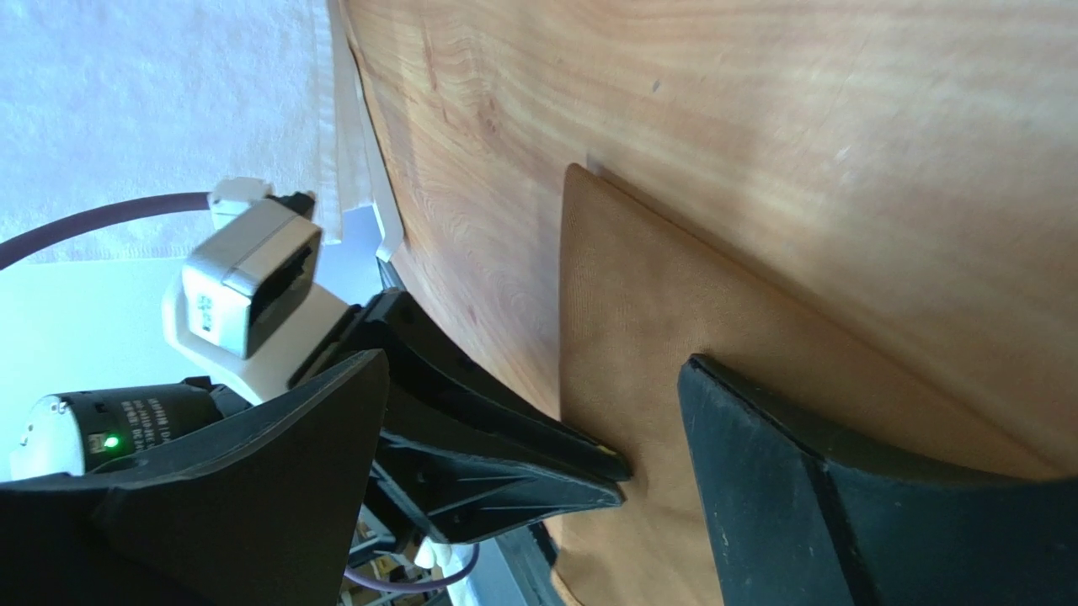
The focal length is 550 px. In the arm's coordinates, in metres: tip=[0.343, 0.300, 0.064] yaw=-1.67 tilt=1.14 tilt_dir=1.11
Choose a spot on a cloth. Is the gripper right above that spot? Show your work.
Cloth: pixel (664, 301)
Going straight down, the gripper lands at: (678, 317)
Offset right in the image: about -0.006 m
Offset up in the image: about 0.001 m
Image right, in the arm's axes = (cos(yaw), sin(yaw)) = (cos(-1.67), sin(-1.67)) = (-0.099, -0.995)
Image up, in the arm's axes = (-sin(yaw), cos(yaw)) = (0.995, -0.099)
Move = offset right * image right + offset up * image up = -0.006 * (-0.099, -0.995) + 0.001 * (0.995, -0.099) = (0.002, 0.006) m
Goal = tip + move = (0.343, 0.300) + (0.002, 0.006) = (0.345, 0.306) m
Length of the move = sqrt(0.002^2 + 0.006^2) = 0.006 m
Lined up (within 0.02 m)? 0.006 < 0.02, so yes
